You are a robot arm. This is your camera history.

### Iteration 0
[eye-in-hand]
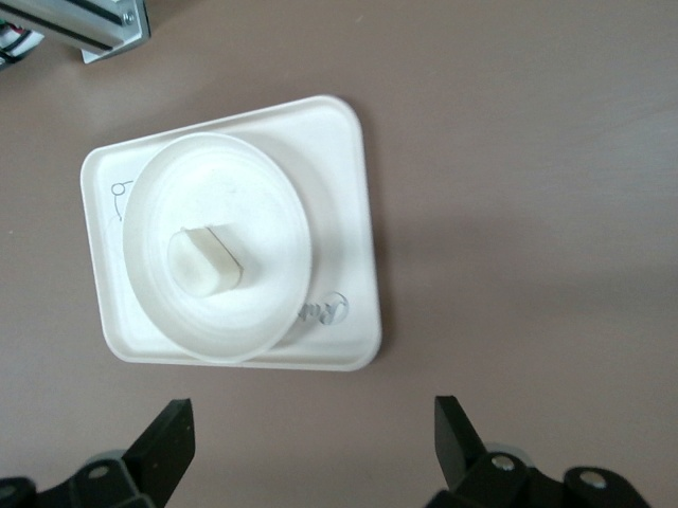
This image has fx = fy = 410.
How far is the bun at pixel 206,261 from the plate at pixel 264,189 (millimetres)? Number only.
78
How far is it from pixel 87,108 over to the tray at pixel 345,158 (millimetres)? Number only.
296
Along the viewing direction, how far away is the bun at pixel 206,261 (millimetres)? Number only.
341
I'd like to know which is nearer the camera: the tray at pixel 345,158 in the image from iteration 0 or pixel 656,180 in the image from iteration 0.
pixel 656,180 in the image from iteration 0
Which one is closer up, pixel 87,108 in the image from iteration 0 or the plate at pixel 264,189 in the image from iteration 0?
plate at pixel 264,189 in the image from iteration 0

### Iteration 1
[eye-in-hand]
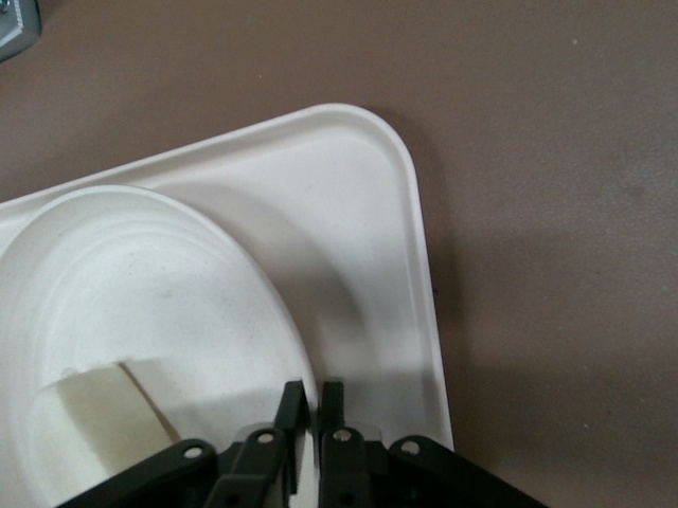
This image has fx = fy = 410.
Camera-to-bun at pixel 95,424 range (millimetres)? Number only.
168

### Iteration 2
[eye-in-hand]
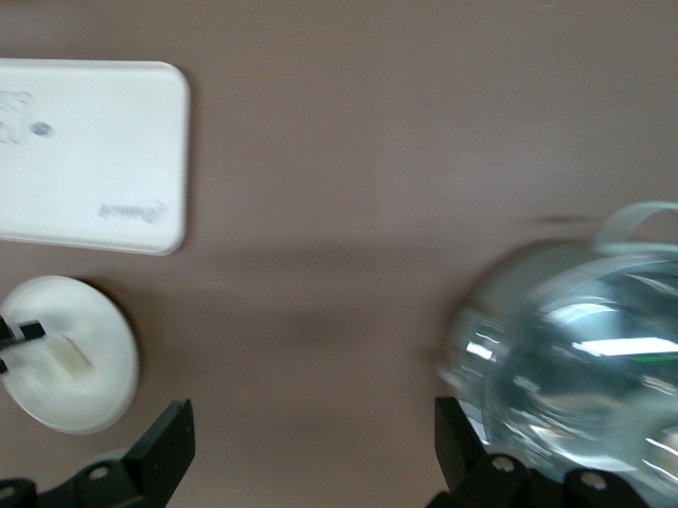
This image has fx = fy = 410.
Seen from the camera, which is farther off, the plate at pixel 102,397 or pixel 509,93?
plate at pixel 102,397
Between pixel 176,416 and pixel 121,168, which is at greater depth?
pixel 121,168
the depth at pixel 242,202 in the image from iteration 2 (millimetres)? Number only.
468
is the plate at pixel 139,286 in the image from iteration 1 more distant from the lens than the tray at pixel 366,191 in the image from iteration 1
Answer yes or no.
Yes
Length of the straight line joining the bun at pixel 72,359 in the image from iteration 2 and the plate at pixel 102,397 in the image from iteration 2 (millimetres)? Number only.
63
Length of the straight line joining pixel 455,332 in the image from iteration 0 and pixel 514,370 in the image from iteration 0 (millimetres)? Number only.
50
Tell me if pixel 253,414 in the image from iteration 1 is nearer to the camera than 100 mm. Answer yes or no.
No
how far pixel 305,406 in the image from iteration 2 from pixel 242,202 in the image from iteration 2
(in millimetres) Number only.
249
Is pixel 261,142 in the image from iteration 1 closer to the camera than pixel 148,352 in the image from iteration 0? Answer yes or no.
Yes
